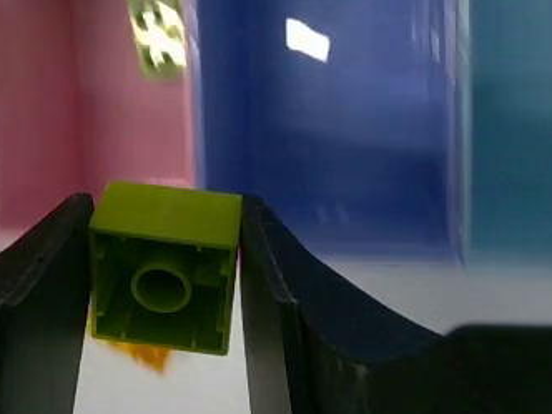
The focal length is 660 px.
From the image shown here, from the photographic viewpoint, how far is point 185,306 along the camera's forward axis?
0.146 meters

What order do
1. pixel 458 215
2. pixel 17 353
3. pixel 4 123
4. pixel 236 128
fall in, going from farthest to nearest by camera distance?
pixel 236 128 → pixel 4 123 → pixel 458 215 → pixel 17 353

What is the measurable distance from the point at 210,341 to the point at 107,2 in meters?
0.167

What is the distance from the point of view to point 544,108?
0.793 feet

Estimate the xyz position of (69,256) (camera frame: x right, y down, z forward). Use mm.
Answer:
(-37, 9, 114)

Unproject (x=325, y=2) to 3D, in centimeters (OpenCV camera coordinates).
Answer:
(1.9, -7.7, 24.5)

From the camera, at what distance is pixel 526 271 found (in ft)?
0.848

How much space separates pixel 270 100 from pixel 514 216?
0.326 feet

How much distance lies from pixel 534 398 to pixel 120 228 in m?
0.104

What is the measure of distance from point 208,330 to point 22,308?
67 mm

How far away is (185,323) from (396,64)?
142 millimetres

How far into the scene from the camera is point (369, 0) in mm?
242

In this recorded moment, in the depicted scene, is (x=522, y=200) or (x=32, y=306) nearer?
(x=32, y=306)

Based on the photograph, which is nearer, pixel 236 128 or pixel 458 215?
pixel 458 215

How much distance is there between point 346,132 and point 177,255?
0.132m

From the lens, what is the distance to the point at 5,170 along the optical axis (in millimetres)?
216

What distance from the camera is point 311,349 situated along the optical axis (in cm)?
6.8

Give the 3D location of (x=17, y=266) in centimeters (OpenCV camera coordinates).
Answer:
(-3.9, 0.9, 9.6)

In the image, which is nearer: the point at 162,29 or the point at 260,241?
the point at 260,241

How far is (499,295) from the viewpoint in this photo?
0.262 meters

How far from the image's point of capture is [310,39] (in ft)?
0.815

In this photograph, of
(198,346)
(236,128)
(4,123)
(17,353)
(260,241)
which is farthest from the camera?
(236,128)

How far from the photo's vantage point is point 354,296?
0.306 ft
